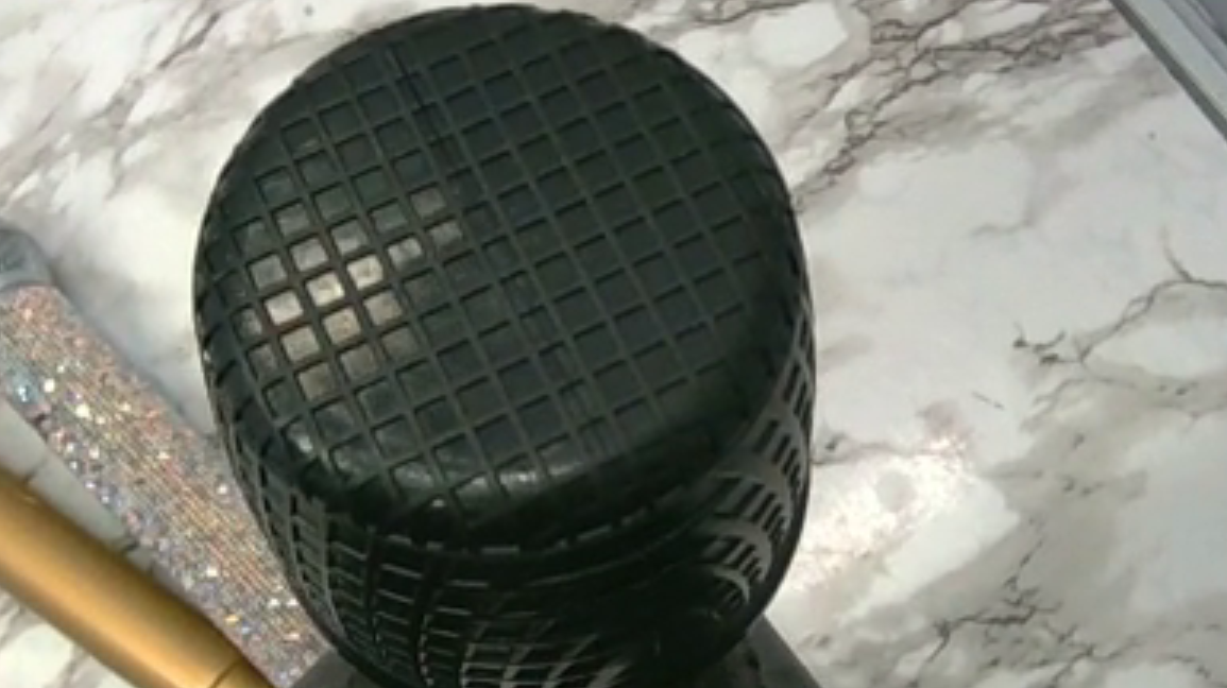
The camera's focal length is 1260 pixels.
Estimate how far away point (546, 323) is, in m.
0.088
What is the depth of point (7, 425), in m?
0.463
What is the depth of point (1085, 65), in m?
0.402
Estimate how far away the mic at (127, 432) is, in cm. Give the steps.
Real span ≈ 3.8 cm
Edge pixels: (80, 480), (161, 399)
Span in pixels = √((161 - 80)² + (480 - 399)²) = 115 px
Depth = focal length × real span / span in pixels = 1260 × 3.8 / 115 = 41.6 cm
